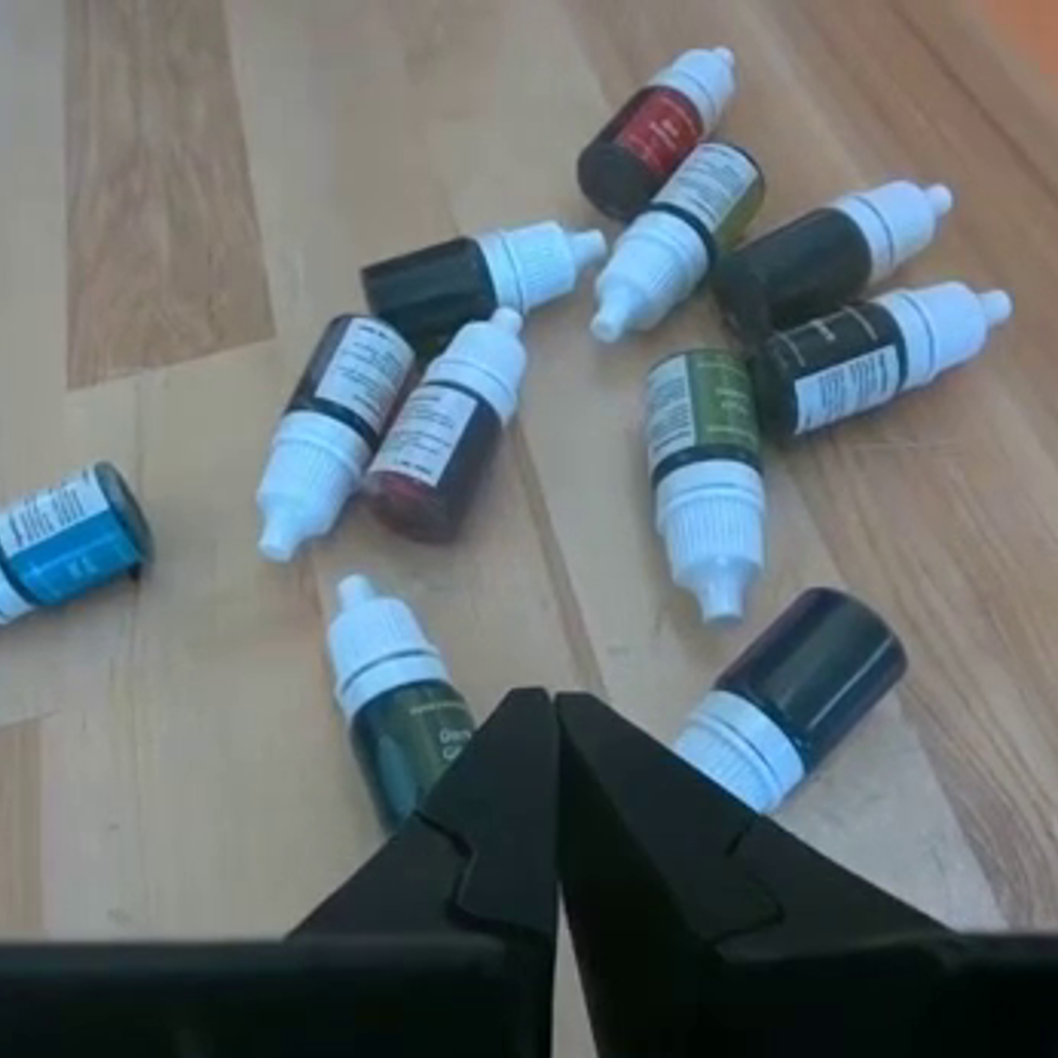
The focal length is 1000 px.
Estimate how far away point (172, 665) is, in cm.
17.5
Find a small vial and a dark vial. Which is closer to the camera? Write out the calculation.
Small vial: at (68, 539), depth ≈ 17.2 cm
Dark vial: at (802, 686), depth ≈ 14.1 cm
Comparison: 14.1 < 17.2
Closer: dark vial
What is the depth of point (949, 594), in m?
0.163
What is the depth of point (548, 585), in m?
0.174
